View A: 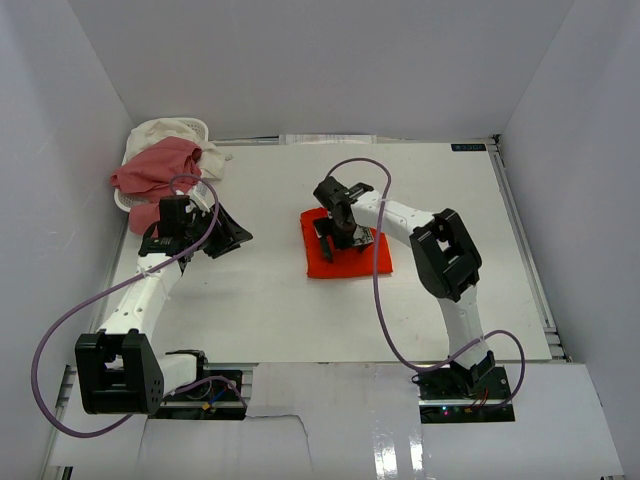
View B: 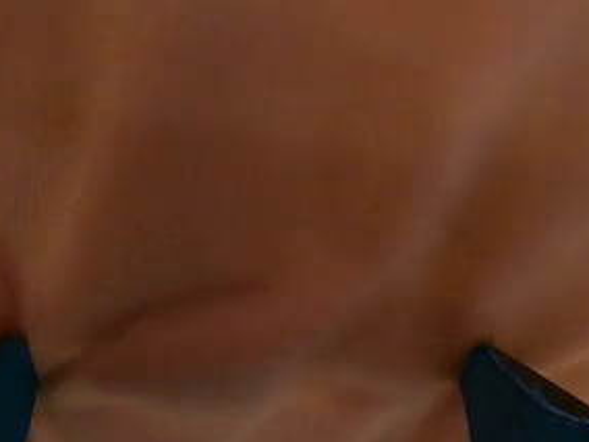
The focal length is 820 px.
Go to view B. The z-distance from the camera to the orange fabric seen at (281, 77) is 11.5 cm.
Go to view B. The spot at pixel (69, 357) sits 13.8 cm from the camera.
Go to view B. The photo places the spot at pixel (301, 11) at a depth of 11.3 cm.
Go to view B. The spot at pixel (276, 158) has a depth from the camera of 12.2 cm.
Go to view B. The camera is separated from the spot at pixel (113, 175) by 11.9 cm.
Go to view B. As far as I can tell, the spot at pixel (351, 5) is 11.4 cm from the camera.
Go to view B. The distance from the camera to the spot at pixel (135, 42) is 10.9 cm.
